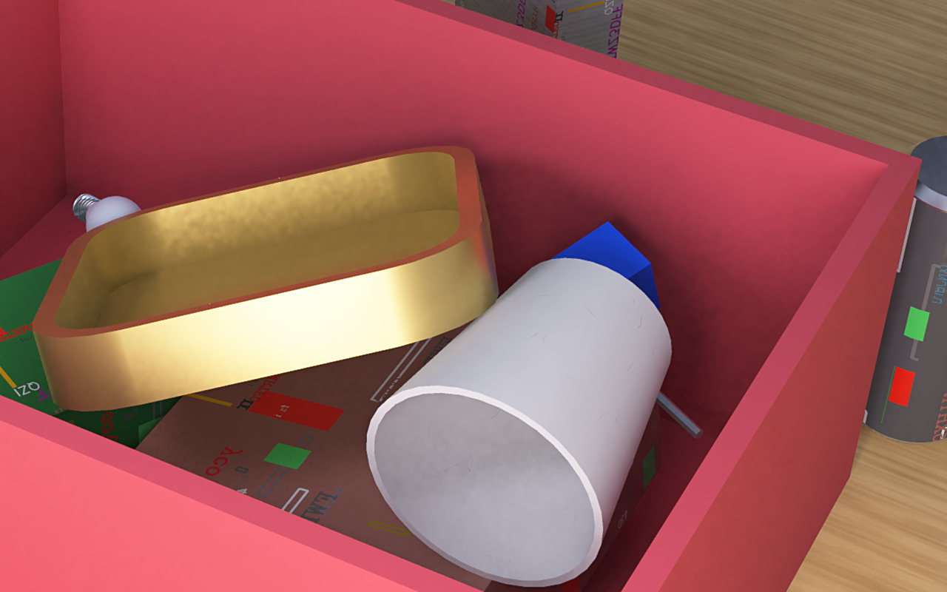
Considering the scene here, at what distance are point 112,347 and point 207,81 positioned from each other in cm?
26.0

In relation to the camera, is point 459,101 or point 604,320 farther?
point 459,101

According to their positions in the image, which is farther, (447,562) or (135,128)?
(135,128)

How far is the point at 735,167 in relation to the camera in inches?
39.39

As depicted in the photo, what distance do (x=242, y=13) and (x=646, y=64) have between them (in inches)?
11.92

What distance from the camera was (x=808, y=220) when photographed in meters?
0.999

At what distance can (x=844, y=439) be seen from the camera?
103.0 cm

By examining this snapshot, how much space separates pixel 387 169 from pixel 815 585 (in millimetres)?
244

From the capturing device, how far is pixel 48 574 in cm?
86.0

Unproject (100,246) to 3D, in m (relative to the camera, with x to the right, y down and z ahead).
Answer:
(-0.150, -0.020, 1.015)

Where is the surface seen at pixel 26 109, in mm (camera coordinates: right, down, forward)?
(-200, -83, 1124)

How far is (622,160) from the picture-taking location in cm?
102.4

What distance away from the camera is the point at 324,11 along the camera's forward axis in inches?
41.38

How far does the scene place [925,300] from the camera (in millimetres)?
1043

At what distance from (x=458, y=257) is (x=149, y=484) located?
0.141 meters

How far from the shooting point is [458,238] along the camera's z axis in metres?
0.881

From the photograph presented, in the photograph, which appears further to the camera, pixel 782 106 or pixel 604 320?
pixel 782 106

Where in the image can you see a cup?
(496, 467)
